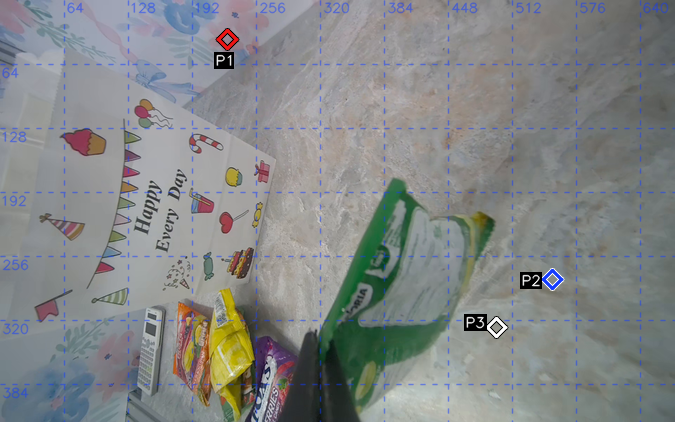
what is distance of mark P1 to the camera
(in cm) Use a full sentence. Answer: The depth at mark P1 is 51.2 cm.
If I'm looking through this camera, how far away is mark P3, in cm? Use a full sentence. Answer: The estimated depth of mark P3 from the camera is 21.9 cm.
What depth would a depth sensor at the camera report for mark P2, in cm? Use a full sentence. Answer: Mark P2 appears at a camera distance of 20.3 cm.
